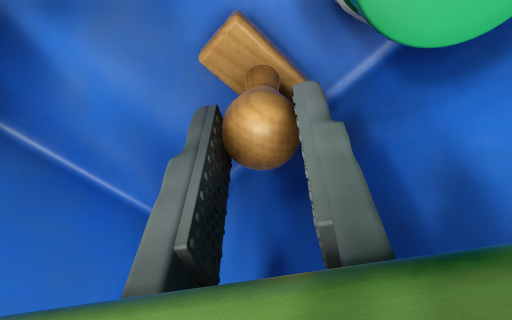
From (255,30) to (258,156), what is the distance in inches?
2.68

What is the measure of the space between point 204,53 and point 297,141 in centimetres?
6.9

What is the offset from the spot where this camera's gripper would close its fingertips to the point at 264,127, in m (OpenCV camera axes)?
(0.001, 0.015, -0.032)

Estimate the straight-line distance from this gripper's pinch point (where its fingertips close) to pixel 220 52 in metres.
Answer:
0.032

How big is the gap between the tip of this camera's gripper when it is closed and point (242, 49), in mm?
28

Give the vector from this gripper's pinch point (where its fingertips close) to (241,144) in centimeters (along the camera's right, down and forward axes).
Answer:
(-0.7, 2.1, -2.8)

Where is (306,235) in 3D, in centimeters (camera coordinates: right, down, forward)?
(2.3, 3.5, 14.8)

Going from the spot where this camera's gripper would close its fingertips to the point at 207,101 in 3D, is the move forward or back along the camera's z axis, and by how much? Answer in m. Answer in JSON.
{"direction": "forward", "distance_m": 0.050}

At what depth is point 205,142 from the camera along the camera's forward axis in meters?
0.109

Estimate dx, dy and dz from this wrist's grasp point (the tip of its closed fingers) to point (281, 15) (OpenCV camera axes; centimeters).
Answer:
(1.1, -4.7, 1.9)

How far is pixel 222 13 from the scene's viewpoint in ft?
0.533

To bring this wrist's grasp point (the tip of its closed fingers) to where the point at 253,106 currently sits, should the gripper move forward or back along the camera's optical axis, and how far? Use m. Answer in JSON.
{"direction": "back", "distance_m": 0.031}

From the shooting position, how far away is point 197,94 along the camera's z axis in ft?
0.627

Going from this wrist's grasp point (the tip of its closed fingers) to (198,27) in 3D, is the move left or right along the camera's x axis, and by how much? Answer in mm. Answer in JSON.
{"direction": "left", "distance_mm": 32}

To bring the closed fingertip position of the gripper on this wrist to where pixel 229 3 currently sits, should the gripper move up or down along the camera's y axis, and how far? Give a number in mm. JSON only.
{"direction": "up", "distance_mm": 52}

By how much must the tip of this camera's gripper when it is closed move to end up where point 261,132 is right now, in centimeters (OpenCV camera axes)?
(0.0, 1.7, -3.2)

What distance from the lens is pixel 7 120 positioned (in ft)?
0.670

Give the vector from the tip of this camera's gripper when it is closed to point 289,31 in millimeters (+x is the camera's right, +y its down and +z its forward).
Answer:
(15, -41, 24)

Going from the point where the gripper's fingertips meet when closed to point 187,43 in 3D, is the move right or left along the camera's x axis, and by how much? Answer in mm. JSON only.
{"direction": "left", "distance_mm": 39}
